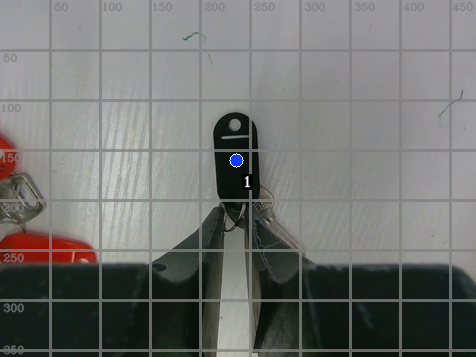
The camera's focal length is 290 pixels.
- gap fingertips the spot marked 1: 27 millimetres
